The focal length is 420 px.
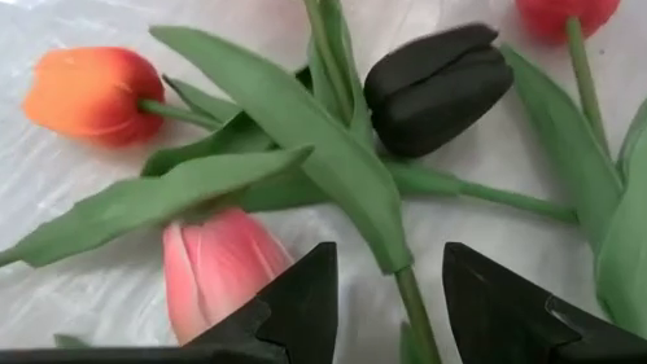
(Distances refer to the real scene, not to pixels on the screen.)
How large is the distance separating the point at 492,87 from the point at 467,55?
12 mm

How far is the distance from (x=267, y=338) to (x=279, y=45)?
137 mm

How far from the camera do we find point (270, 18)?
181 mm

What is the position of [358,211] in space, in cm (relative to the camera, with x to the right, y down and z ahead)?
(1.0, 0.8, 11.5)

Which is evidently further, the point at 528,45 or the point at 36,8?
the point at 36,8

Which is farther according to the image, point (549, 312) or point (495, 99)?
point (495, 99)

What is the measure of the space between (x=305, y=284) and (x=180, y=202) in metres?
0.047

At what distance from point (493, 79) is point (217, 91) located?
0.099 meters

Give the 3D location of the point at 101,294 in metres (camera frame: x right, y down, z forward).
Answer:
(-0.070, 0.036, 0.136)

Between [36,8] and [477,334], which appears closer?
[477,334]

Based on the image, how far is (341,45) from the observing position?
0.439 ft

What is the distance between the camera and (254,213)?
0.431ft

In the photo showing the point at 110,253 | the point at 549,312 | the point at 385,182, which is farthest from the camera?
the point at 110,253

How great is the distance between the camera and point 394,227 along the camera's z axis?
114mm

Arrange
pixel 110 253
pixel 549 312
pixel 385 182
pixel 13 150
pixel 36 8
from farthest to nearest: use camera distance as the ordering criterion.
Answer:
1. pixel 36 8
2. pixel 13 150
3. pixel 110 253
4. pixel 385 182
5. pixel 549 312

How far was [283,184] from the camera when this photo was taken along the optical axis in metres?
0.128

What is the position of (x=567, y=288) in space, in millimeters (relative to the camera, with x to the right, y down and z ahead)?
(71, 31, 116)

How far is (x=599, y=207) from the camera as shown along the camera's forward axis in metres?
0.115

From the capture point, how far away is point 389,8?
0.574 feet

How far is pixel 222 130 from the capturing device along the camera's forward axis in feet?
0.457

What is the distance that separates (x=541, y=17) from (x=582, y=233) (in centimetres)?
7.8

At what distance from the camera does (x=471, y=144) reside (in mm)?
140

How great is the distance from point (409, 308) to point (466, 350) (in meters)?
0.024
